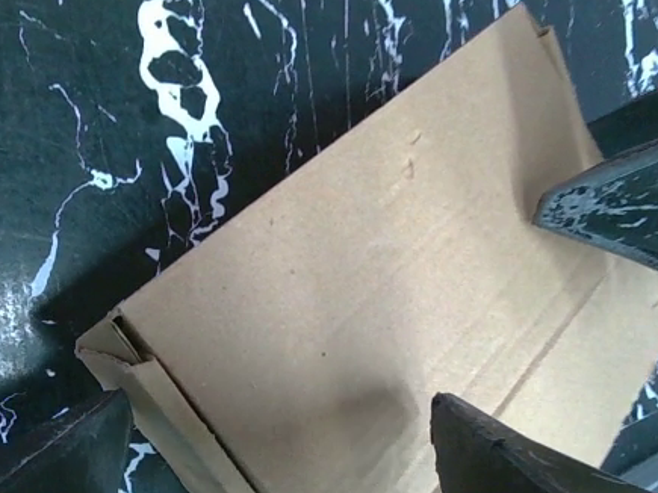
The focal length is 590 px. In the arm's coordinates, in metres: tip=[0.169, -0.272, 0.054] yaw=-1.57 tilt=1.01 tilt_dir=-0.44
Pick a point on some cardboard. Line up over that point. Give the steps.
Cardboard: pixel (391, 279)
Spot straight below the gripper: (276, 407)
Offset right in the picture ≈ 0.028 m
Offset up in the picture ≈ 0.034 m
Picture right, in the arm's axes = (cos(yaw), sin(yaw)) = (cos(-1.57), sin(-1.57)) = (0.001, -1.000)
Picture up, in the arm's axes = (-sin(yaw), cos(yaw)) = (1.000, 0.001)
Move = offset right × picture right + offset up × picture up = 0.028 × (0.001, -1.000) + 0.034 × (1.000, 0.001) = (0.034, -0.028) m
Goal = tip + move = (0.169, -0.272) + (0.034, -0.028) = (0.203, -0.300) m
Distance to move = √(0.034² + (-0.028)²) = 0.044 m
Lined up before the move (within 0.02 m)? 0.044 ≥ 0.02, so no
